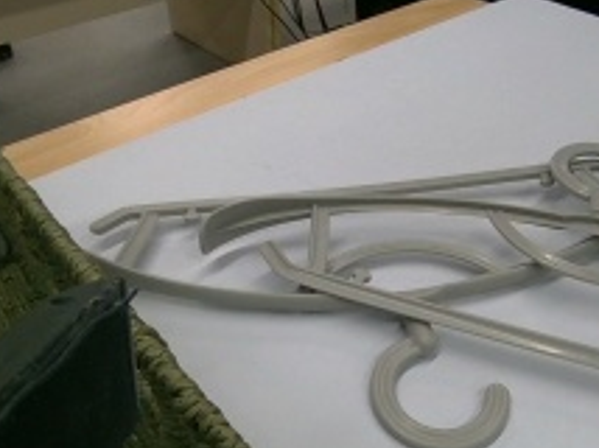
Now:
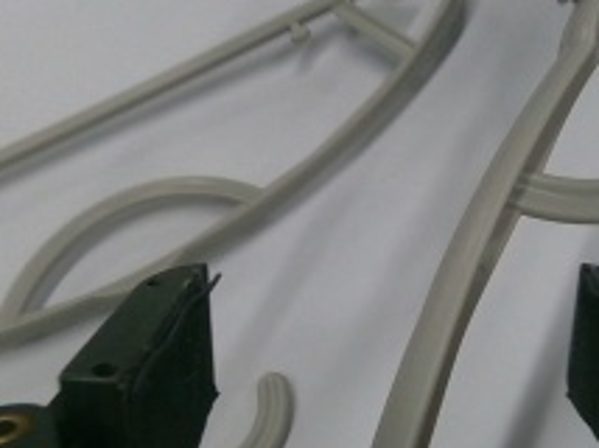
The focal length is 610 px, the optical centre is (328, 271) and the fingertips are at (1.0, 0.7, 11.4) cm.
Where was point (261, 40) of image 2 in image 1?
[518, 177]
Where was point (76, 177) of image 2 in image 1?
[362, 224]
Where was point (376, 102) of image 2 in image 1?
out of view
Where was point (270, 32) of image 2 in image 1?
[526, 173]
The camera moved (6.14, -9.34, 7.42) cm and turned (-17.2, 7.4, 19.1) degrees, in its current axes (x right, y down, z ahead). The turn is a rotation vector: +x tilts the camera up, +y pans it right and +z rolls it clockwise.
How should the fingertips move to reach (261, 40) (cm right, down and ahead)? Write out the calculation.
In image 1: (518, 177)
Lens distortion: small
Corrected for the turn = (518, 177) rotated by (17.2, -7.4, -19.1) degrees = (375, -68)
Disparity in x = 375 - 261 = 114 px
Pixels from centre = 375 - 328 = 47 px
Depth = (focal length * move right - pixels from centre * move ahead) / disparity = (610 * 6.14 - 47 * 7.42) / 114 = (3745.4 - 348.74) / 114 = 3396.66 / 114 = 29.8 cm
Right of the camera = (x - centre x) * depth / focal length = (261 - 328) * 29.8 / 610 = -3.3 cm
Down from the camera = (y - centre y) * depth / focal length = (40 - 271) * 29.8 / 610 = -11.3 cm
From the fingertips = (right, down, depth) - fingertips = (-3.3, -11.3, 29.8) - (1.0, 0.7, 11.4) = (-4.3, -12.0, 18.4) cm
Would the fingertips close on that exact spot? no
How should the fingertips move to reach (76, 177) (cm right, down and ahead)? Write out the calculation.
In image 1: (362, 224)
Lens distortion: small
Corrected for the turn = (362, 224) rotated by (17.2, -7.4, -19.1) degrees = (233, 37)
Disparity in x = 233 - 76 = 157 px
Pixels from centre = 233 - 328 = -95 px
Depth = (focal length * move right - pixels from centre * move ahead) / disparity = (610 * 6.14 - (-95) * 7.42) / 157 = (3745.4 - (-704.9)) / 157 = 4450.3 / 157 = 28.3 cm
Right of the camera = (x - centre x) * depth / focal length = (76 - 328) * 28.3 / 610 = -11.7 cm
Down from the camera = (y - centre y) * depth / focal length = (177 - 271) * 28.3 / 610 = -4.4 cm
From the fingertips = (right, down, depth) - fingertips = (-11.7, -4.4, 28.3) - (1.0, 0.7, 11.4) = (-12.7, -5.1, 16.9) cm
Would the fingertips close on that exact spot? no
